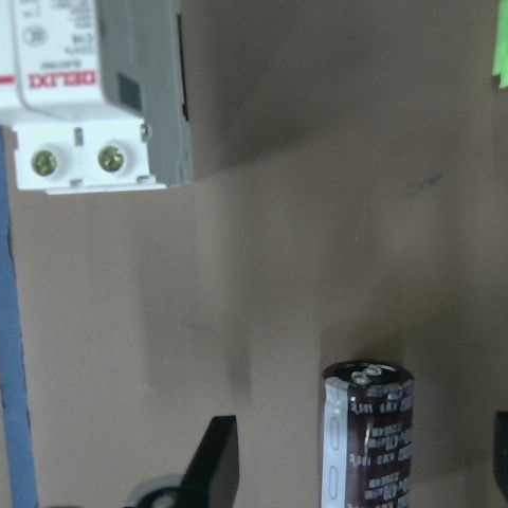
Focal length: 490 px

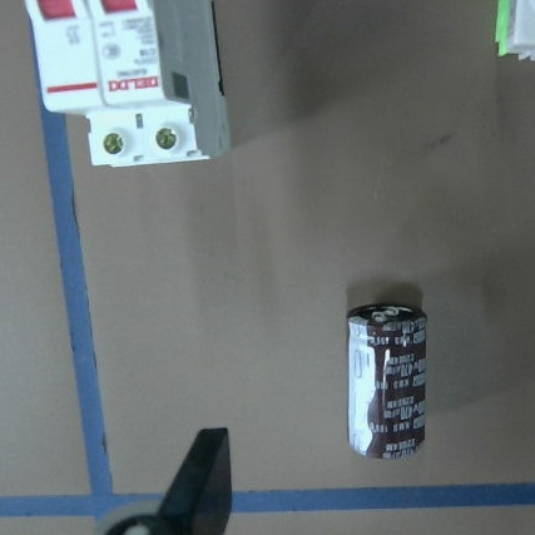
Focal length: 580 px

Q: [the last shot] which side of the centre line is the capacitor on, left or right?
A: right
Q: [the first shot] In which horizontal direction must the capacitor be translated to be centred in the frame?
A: left
